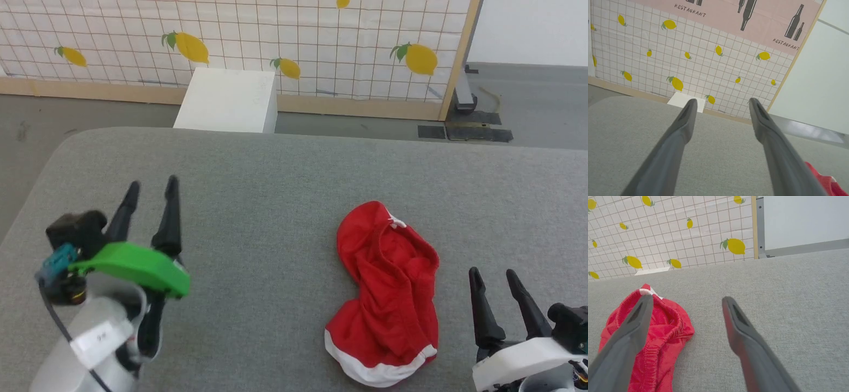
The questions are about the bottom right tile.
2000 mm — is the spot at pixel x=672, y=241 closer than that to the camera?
Yes

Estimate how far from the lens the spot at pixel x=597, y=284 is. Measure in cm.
44.2 cm or so.

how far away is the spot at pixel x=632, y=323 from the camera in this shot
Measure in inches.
Somewhere near 3.1 in.

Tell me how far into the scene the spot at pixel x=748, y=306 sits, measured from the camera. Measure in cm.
27.6 cm or so.

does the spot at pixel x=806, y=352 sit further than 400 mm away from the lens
No

